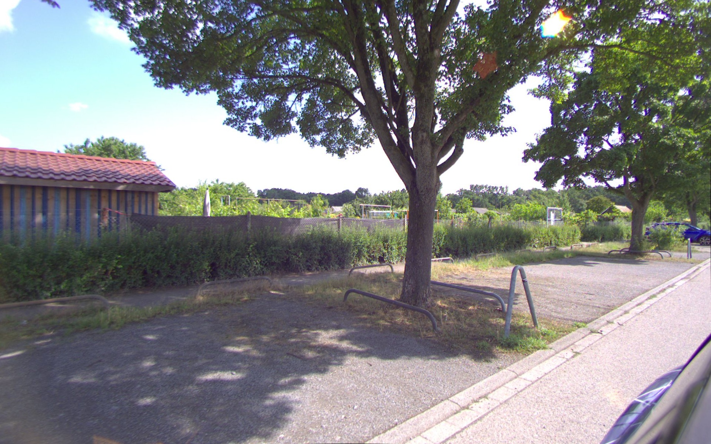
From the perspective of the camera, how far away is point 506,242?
1749cm

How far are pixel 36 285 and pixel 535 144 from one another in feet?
63.0

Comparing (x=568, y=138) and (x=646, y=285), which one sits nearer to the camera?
(x=646, y=285)

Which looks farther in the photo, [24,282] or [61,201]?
[61,201]

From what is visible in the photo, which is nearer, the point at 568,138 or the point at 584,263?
the point at 584,263

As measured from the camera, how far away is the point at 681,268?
11.9m

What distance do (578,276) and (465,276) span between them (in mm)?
3084

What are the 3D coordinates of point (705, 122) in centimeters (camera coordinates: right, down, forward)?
(1413, -365, 1464)

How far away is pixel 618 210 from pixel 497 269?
4324 centimetres

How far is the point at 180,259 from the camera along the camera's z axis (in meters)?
8.02

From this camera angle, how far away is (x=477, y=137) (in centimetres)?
1007

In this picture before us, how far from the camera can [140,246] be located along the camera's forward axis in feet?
25.0

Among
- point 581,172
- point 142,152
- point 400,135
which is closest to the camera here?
point 400,135

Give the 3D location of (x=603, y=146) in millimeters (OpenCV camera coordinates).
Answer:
(10379, -2801, 15069)

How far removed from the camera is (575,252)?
15.8m

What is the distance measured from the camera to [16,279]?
623 cm

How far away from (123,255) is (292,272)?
13.2 feet

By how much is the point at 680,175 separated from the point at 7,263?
20.0 m

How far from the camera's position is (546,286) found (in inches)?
325

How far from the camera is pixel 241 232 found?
946 cm

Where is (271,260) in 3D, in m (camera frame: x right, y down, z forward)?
(-2.08, 1.07, 9.62)

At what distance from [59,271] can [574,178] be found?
19.9 m

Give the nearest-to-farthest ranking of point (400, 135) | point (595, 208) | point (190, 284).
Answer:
point (400, 135)
point (190, 284)
point (595, 208)
